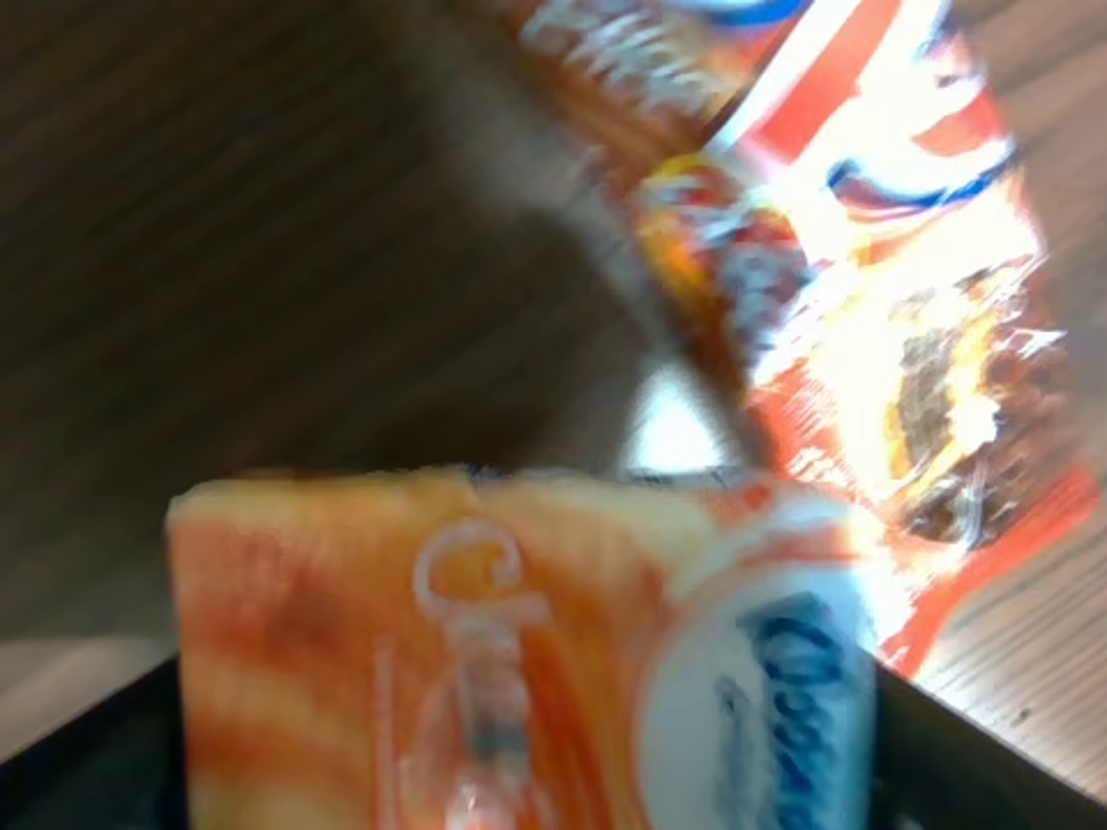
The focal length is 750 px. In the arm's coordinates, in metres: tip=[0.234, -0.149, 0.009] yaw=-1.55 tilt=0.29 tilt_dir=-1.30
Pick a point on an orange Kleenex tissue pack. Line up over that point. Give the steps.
Orange Kleenex tissue pack: pixel (522, 653)
Where the gripper would land: (473, 579)
Gap right in the picture ≈ -0.005 m, after correcting for the viewing angle (in raw pixels, the point is right of the landing spot)
Gap up in the picture ≈ 0.022 m, after correcting for the viewing angle (in raw pixels, the point is below the landing spot)
Picture right, in the arm's axes = (cos(yaw), sin(yaw)) = (cos(-1.55), sin(-1.55)) = (0.021, -1.000)
Picture up, in the arm's axes = (-sin(yaw), cos(yaw)) = (1.000, 0.021)
Move = gap right · picture right + gap up · picture up = -0.005 · (0.021, -1.000) + 0.022 · (1.000, 0.021) = (0.022, 0.005) m
Target = tip + move = (0.234, -0.149) + (0.022, 0.005) = (0.256, -0.144) m
Distance to move = √(0.022² + 0.005²) = 0.023 m
Lined up before the move (within 0.02 m)? 0.023 ≥ 0.02, so no
